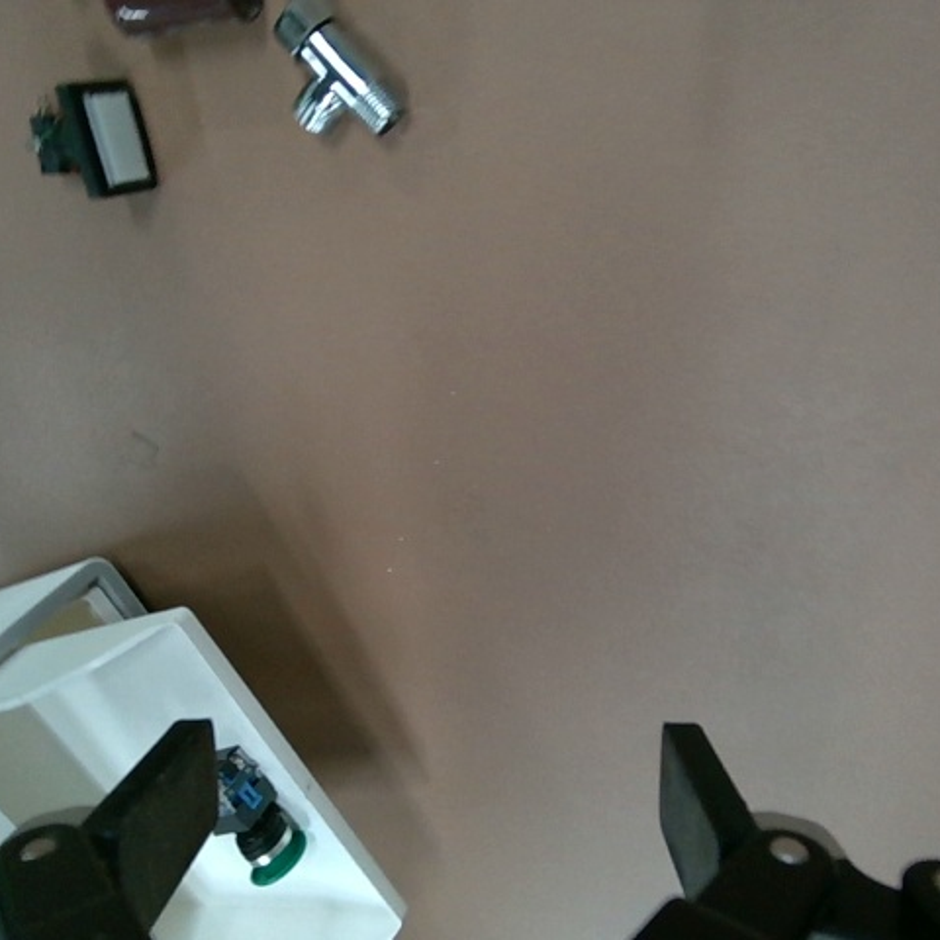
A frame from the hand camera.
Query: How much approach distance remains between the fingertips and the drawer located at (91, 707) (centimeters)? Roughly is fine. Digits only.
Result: 31
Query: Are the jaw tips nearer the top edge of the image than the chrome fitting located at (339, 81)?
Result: no
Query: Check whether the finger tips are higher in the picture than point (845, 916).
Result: yes
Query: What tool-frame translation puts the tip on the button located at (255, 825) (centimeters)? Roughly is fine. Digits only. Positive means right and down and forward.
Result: -13, +17, +27
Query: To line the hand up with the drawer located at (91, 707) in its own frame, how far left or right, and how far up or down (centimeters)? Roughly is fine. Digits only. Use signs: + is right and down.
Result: -24, +11
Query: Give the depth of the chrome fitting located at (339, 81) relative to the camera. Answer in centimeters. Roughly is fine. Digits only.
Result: 31
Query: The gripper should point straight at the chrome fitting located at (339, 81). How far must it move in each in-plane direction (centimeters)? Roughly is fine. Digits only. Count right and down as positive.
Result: -5, -21
